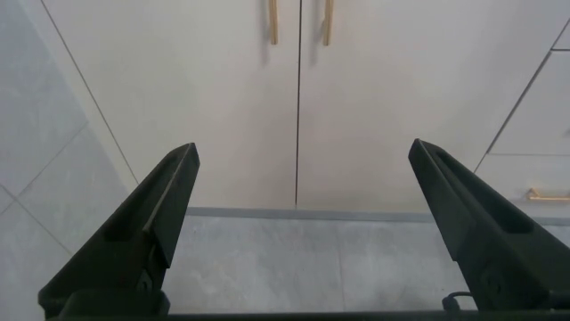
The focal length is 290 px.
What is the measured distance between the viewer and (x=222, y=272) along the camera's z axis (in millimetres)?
763

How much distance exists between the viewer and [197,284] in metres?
0.74

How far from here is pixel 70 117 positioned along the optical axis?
1.823ft

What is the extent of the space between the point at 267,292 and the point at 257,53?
1.844ft

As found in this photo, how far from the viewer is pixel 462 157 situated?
0.61 meters

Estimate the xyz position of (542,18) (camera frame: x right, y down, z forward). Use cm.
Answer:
(39.0, -21.7, 41.8)

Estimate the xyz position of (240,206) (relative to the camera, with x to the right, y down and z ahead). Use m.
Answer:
(-0.109, 0.111, 0.768)

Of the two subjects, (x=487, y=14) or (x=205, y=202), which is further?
(x=205, y=202)

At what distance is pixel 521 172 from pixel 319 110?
49.1 centimetres

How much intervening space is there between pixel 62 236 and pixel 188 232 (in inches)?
13.36

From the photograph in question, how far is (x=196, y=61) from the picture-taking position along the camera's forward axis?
1.633 ft

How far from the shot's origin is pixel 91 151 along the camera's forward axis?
612mm

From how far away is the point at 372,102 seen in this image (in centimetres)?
53.4

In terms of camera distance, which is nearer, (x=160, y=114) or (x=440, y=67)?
(x=440, y=67)

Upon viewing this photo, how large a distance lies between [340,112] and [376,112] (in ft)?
0.22

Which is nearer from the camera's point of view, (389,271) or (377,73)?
(377,73)

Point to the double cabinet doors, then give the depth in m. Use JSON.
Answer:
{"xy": [294, 98], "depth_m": 0.537}

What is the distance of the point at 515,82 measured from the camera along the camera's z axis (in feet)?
1.60
